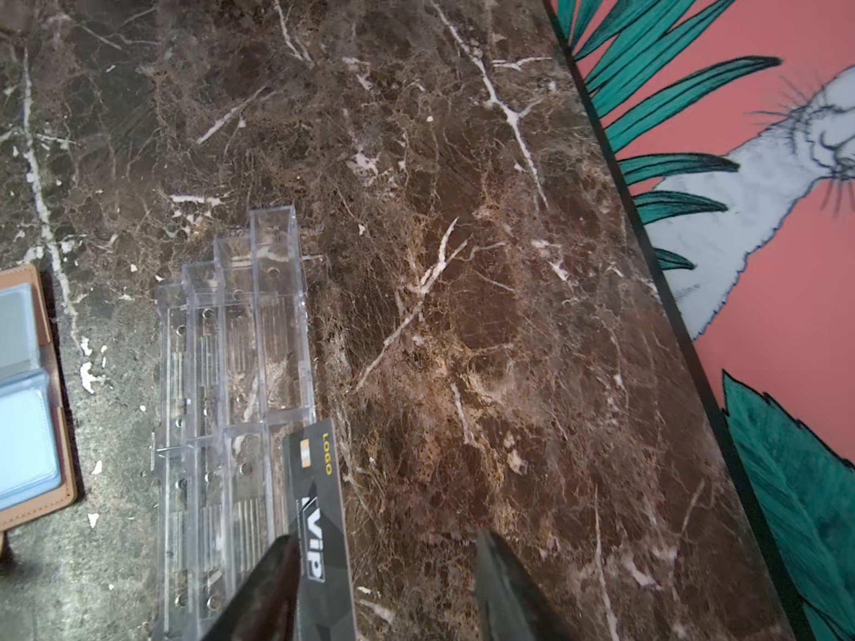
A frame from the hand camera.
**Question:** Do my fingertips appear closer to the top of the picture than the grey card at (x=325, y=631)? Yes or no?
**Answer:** Yes.

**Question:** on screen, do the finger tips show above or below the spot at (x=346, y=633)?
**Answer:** Above.

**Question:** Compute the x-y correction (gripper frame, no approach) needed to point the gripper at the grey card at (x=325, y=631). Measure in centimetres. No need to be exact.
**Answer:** 2cm to the left and 7cm down.

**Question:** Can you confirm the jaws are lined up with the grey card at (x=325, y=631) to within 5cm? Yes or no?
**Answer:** No.

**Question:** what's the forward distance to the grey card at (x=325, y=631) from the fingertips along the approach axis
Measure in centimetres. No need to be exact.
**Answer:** 2cm.

